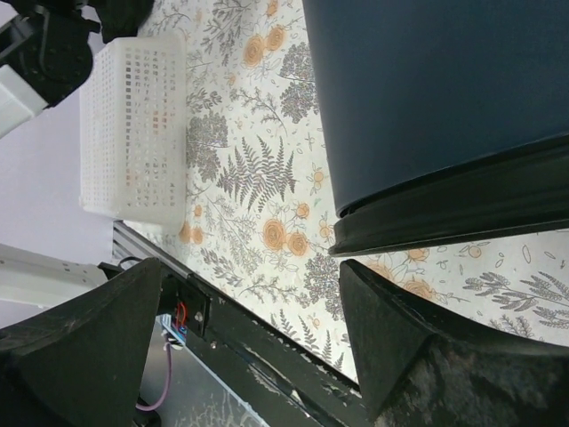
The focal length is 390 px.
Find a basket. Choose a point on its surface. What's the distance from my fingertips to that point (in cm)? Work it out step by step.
Where the fingertips would meet: pixel (249, 265), depth ≈ 14.9 cm
Basket: pixel (133, 88), depth ≈ 58.9 cm
Forward = object depth - fingertip depth = 58.9 - 14.9 = 44.0 cm
Right of the fingertips ≈ -18.0 cm
Down from the fingertips ≈ -21.7 cm
Total distance = sqrt(forward^2 + right^2 + down^2) = sqrt(44.0^2 + (-18.0)^2 + (-21.7)^2) = 52.3 cm
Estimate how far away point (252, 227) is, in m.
0.512
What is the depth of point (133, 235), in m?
0.809
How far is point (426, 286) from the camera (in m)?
0.336
